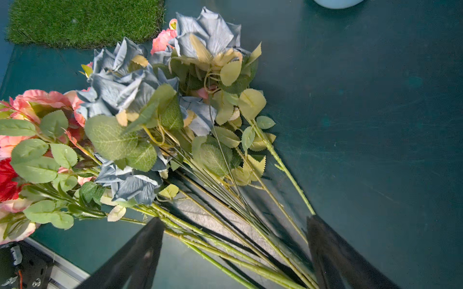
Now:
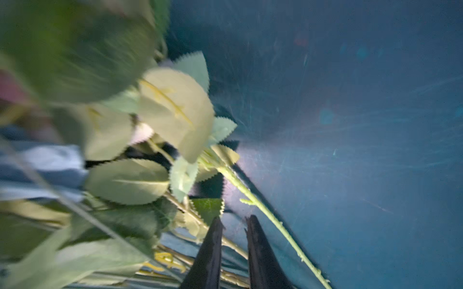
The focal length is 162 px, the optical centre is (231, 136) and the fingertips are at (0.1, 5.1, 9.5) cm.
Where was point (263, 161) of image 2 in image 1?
[289, 145]
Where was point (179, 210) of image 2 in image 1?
[241, 161]
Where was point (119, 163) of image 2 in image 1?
[222, 128]
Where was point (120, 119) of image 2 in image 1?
[230, 107]
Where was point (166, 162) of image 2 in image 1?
[240, 133]
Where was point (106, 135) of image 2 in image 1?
[224, 111]
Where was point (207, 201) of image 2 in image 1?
[256, 160]
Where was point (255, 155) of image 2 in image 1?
[285, 141]
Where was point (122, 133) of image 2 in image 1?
[229, 113]
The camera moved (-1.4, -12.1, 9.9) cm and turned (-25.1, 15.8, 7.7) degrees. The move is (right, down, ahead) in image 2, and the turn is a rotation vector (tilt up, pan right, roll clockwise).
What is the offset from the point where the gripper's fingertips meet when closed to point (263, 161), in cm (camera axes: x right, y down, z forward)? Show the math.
Same point in image 1: (289, 145)
Lens distortion: small
With the camera's turn undone = (289, 145) rotated by (25.1, -15.8, -7.7) degrees = (240, 67)
Disparity in y = 67 − 161 = -94 px
Pixels from centre = 67 − 136 = -69 px
Depth = (focal length × move down − pixels from centre × move ahead) ÷ disparity = (162 × (-12.1) − (-69) × 9.9) ÷ (-94) = (-1960.2 − (-683.1)) ÷ (-94) = -1277.1 ÷ (-94) = 13.6 cm
Right of the camera ≈ 2.7 cm
Down from the camera ≈ 1.9 cm
Offset = (right, down, depth) − fingertips = (2.7, 1.9, 13.6) − (0.1, 5.1, 9.5) = (2.6, -3.2, 4.1) cm
Between the fingers? no
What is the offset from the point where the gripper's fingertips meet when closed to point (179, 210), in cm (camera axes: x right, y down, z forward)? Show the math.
Same point in image 1: (241, 161)
Lens distortion: small
With the camera's turn undone = (241, 161) rotated by (25.1, -15.8, -7.7) degrees = (193, 90)
Disparity in y = 90 − 210 = -120 px
Pixels from centre = 90 − 136 = -46 px
Depth = (focal length × move down − pixels from centre × move ahead) ÷ disparity = (162 × (-12.1) − (-46) × 9.9) ÷ (-120) = (-1960.2 − (-455.4)) ÷ (-120) = -1504.8 ÷ (-120) = 12.5 cm
Right of the camera ≈ -4.0 cm
Down from the camera ≈ 5.3 cm
Offset = (right, down, depth) − fingertips = (-4.0, 5.3, 12.5) − (0.1, 5.1, 9.5) = (-4.1, 0.2, 3.0) cm
Between the fingers? no
